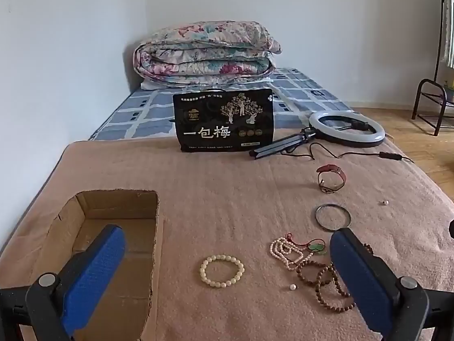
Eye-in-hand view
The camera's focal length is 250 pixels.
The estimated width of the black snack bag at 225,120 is 15.1 centimetres.
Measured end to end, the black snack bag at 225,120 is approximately 24.1 centimetres.
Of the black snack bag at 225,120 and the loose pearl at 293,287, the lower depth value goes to the loose pearl.
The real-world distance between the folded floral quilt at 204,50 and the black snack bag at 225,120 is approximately 72.3 centimetres.
